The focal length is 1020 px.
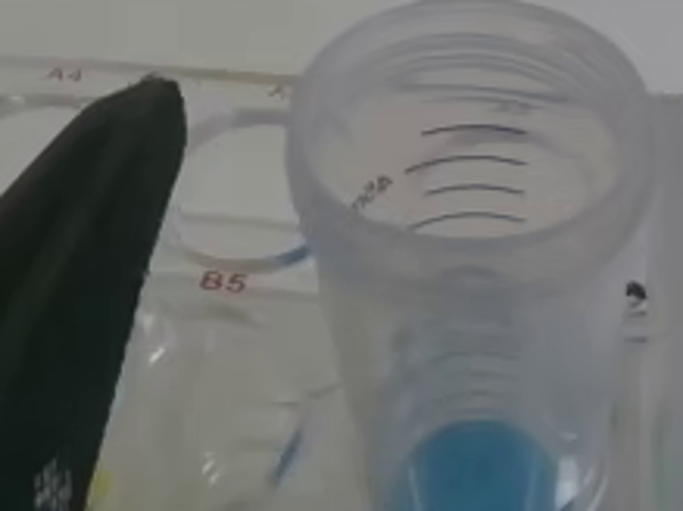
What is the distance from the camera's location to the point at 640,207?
0.722ft

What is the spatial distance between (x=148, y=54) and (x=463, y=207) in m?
0.10

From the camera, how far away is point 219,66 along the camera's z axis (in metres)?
0.27

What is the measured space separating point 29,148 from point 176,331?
0.08m

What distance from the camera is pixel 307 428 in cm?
19.7

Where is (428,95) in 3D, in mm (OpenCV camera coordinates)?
(23, -41, 256)

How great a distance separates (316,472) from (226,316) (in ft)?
0.14

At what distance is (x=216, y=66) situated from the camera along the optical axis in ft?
0.89

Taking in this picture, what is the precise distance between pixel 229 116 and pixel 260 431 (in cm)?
9.4

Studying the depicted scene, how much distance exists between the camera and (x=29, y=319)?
0.09 meters

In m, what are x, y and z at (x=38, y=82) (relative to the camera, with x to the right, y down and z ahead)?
(-0.079, -0.046, 0.277)

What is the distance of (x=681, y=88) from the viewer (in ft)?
0.82

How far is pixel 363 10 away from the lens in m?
0.28

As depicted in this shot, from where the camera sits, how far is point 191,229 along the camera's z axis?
0.24 metres

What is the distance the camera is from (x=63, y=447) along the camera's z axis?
92 millimetres

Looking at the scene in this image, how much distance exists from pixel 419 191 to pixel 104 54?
10.1 centimetres

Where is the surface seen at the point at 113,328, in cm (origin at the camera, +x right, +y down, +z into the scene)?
(-2.1, 0.7, 10.2)
